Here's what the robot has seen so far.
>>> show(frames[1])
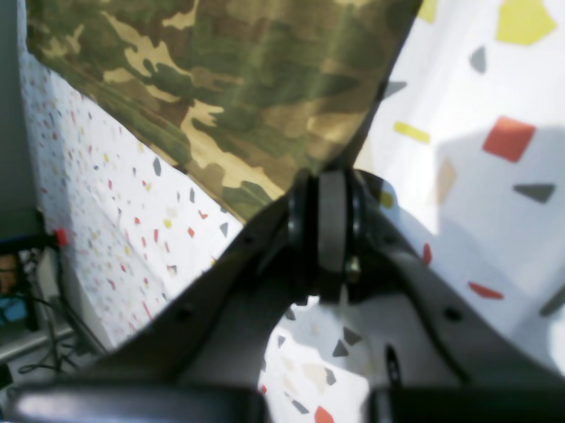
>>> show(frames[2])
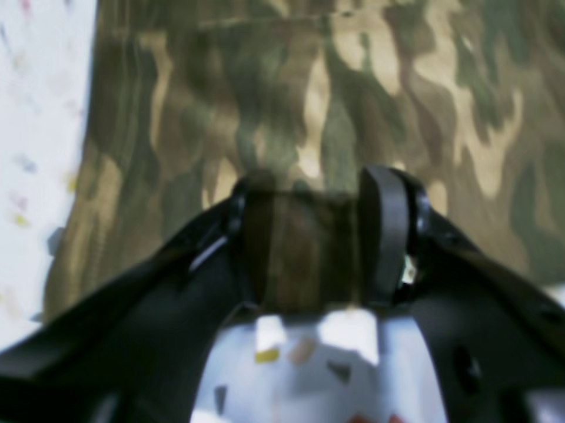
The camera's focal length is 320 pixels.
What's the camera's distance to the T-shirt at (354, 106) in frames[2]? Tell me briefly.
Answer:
Approximately 15.6 centimetres.
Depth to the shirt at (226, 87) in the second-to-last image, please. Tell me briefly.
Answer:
About 16.7 centimetres from the camera.
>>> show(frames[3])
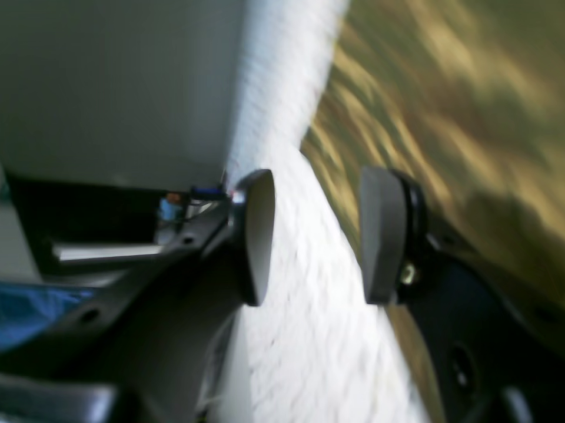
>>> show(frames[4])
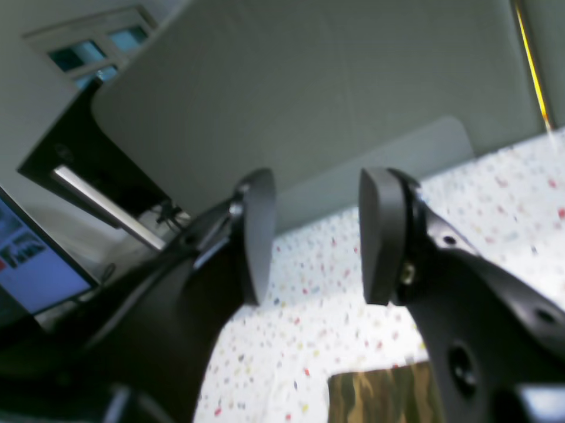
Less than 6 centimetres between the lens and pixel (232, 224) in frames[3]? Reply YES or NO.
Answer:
NO
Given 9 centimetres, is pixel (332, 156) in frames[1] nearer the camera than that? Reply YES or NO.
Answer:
NO
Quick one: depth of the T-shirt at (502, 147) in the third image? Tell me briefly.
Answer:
15.5 centimetres, roughly.
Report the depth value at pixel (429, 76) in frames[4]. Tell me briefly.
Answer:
Looks like 48.4 centimetres.
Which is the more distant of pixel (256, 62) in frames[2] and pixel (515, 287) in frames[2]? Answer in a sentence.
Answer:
Pixel (256, 62) in frames[2] is further away.
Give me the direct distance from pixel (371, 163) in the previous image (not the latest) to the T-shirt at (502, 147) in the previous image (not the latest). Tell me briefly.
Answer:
Just about 12.1 centimetres.
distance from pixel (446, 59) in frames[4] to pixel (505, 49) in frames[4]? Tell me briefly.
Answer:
Around 8.2 centimetres, point to point.
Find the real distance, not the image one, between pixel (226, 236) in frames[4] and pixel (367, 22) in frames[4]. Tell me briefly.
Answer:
roughly 49.5 centimetres
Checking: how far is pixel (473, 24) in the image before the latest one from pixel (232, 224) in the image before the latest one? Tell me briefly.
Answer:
Roughly 18.9 centimetres in a straight line.
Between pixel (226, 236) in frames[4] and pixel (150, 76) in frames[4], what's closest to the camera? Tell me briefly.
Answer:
Pixel (226, 236) in frames[4].
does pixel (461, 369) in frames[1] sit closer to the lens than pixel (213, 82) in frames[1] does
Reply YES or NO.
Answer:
YES
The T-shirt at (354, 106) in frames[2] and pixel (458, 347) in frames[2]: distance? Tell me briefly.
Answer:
Roughly 12.1 centimetres.
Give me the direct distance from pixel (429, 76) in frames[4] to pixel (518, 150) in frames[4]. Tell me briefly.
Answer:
Straight line: 19.4 centimetres.
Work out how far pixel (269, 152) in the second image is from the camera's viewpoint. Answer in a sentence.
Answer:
I'd estimate 16.2 centimetres.
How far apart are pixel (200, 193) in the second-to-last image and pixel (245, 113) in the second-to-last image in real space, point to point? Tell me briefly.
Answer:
Roughly 23.0 centimetres in a straight line.
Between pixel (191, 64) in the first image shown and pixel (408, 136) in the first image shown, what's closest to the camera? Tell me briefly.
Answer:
Pixel (408, 136) in the first image shown.
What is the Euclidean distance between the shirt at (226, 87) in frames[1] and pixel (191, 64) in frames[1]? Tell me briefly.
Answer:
3.6 centimetres or so.
